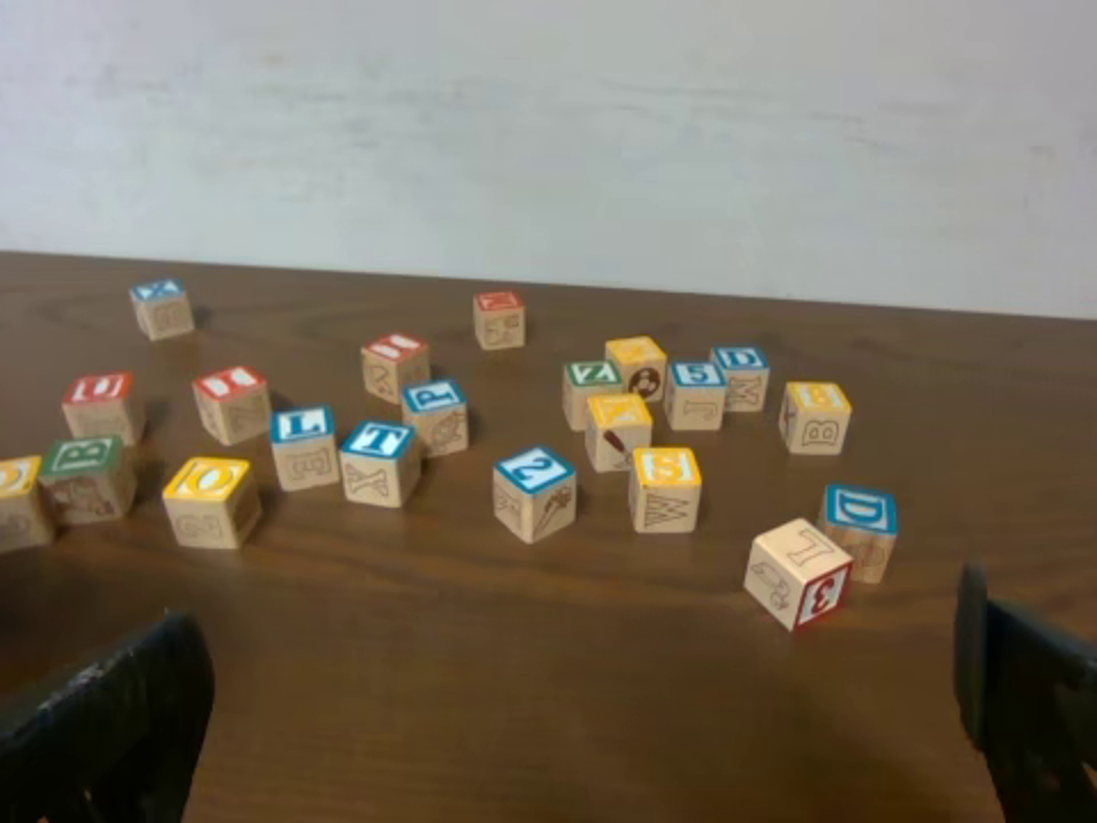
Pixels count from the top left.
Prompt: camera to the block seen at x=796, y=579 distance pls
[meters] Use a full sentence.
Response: The block seen at x=796, y=579 lies at roughly 0.293 m from the camera.

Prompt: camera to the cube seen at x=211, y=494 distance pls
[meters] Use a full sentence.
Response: The cube seen at x=211, y=494 lies at roughly 0.325 m from the camera.

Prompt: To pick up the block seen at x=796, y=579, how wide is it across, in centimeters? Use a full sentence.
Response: The estimated width of the block seen at x=796, y=579 is 4.4 cm.

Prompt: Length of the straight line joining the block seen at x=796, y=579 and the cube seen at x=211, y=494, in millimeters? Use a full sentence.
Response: The segment joining the block seen at x=796, y=579 and the cube seen at x=211, y=494 has a length of 252 mm.

